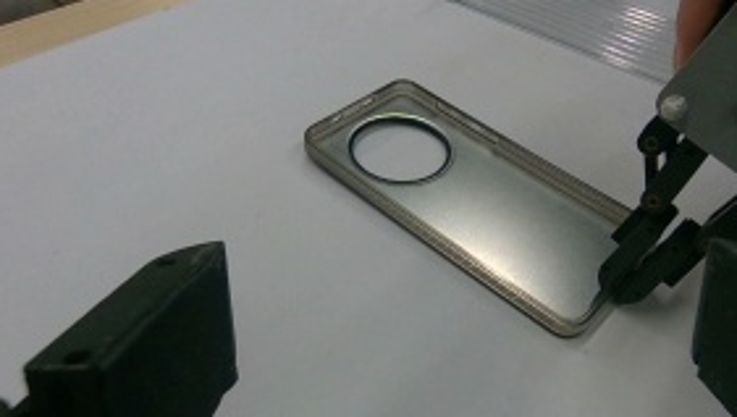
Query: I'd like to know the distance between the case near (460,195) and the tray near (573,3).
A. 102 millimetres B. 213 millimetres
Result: B. 213 millimetres
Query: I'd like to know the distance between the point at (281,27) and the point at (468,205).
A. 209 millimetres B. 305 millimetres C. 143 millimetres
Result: A. 209 millimetres
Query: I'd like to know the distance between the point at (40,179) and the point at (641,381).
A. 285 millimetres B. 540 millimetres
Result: A. 285 millimetres
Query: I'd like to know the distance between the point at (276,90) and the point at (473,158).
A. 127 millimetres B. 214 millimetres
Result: A. 127 millimetres
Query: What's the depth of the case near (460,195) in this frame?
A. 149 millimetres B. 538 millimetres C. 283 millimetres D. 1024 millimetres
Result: C. 283 millimetres
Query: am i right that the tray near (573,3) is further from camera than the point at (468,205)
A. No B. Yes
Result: B. Yes
